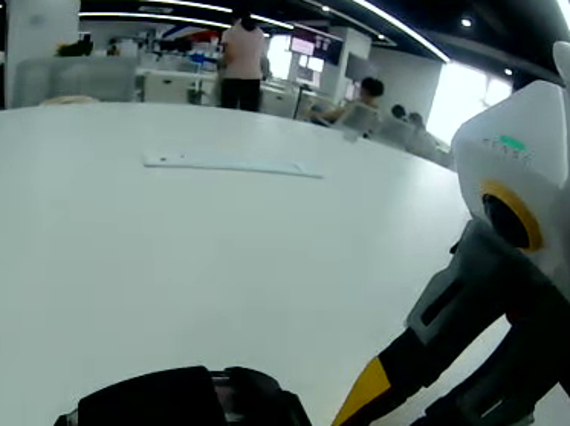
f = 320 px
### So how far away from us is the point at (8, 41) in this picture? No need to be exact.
Estimated at 129 in.

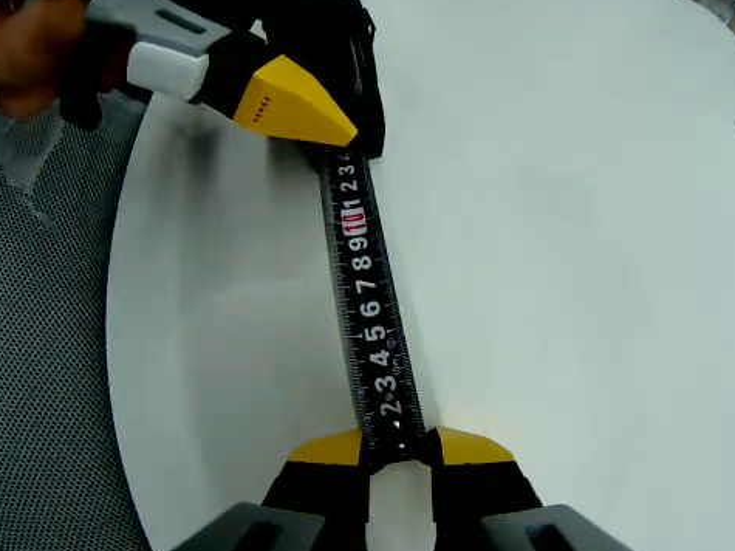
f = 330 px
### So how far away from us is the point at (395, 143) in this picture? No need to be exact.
Estimated at 7 in.

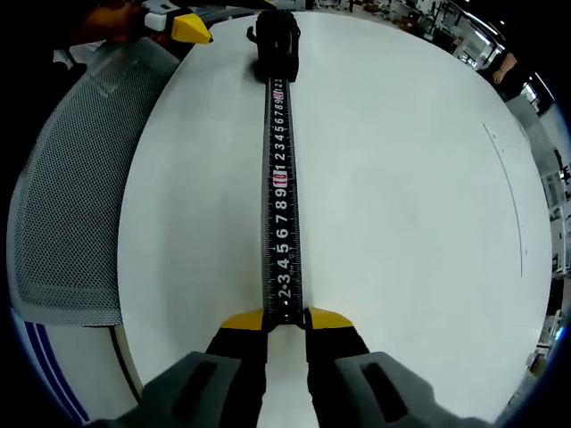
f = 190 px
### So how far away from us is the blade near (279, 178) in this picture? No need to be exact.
Estimated at 5 in.

